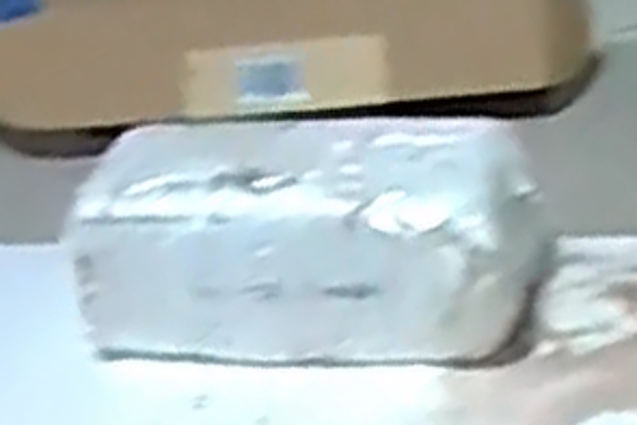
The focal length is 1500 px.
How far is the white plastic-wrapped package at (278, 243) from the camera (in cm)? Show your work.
Edge pixels: (64, 243), (552, 243)
Real span ~ 27.6 cm
Span in pixels = 552 - 64 = 488 px
Depth = focal length * real span / span in pixels = 1500 * 27.6 / 488 = 84.8 cm
